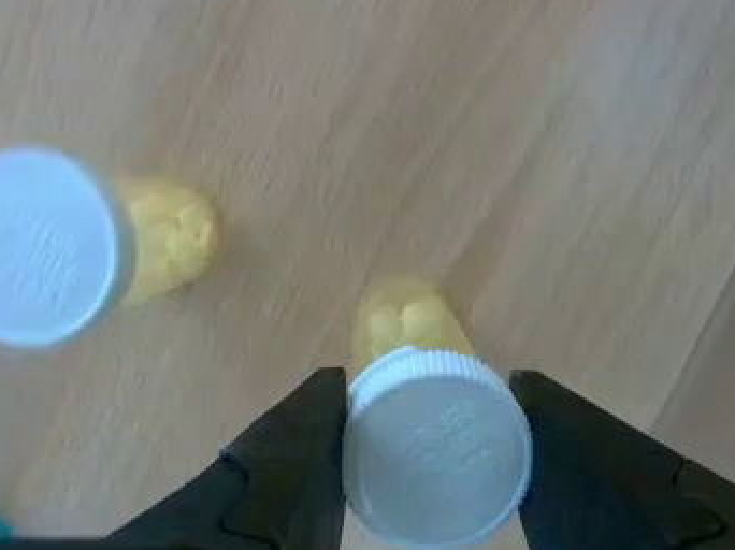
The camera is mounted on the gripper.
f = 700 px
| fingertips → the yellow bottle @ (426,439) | 0.9 inches. |
